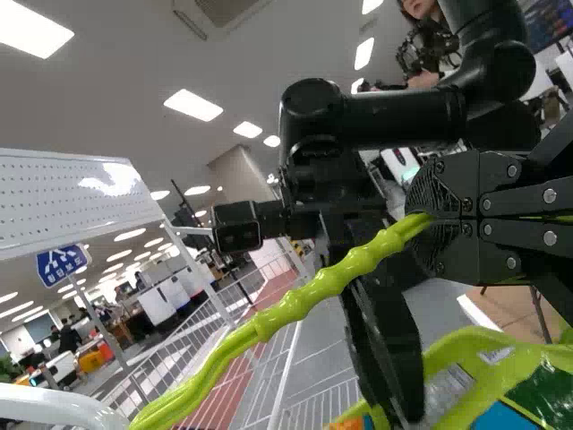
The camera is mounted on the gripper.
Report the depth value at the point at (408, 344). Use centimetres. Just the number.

20.1

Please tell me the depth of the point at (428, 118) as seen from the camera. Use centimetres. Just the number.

42.9

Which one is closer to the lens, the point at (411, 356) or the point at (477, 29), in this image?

point at (411, 356)

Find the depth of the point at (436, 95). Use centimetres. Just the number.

43.1

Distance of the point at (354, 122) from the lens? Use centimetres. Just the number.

41.8

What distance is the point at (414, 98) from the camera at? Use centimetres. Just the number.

42.9

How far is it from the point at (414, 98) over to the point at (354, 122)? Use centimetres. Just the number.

8.2

